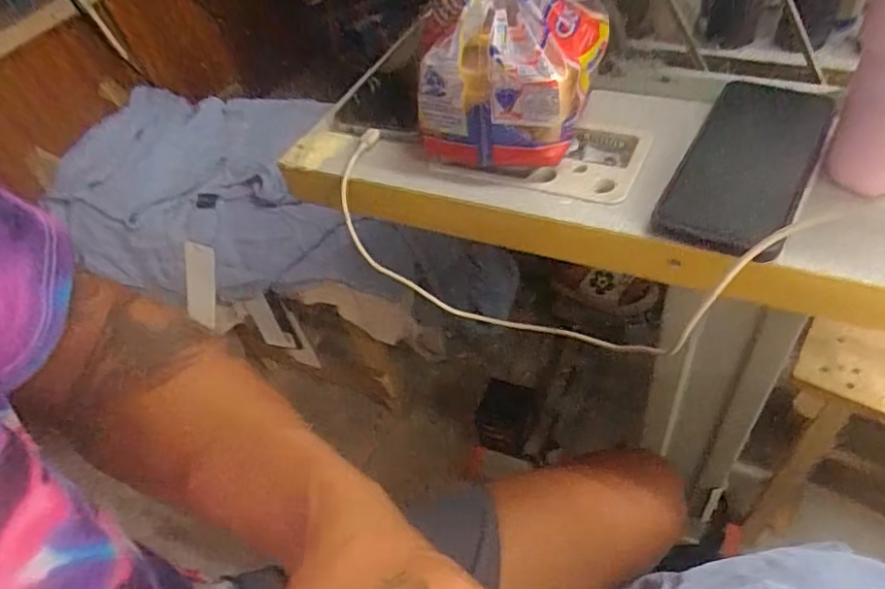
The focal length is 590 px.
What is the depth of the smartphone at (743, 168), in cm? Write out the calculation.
Edge pixels: (781, 86), (710, 250)
Actual size across the line of sight ≈ 12.3 cm
Apparent size = √((781 − 710)² + (250 − 86)²) = 179 px
Distance from the camera = focal length × actual size ÷ apparent size = 590 × 12.3 ÷ 179 = 40.5 cm
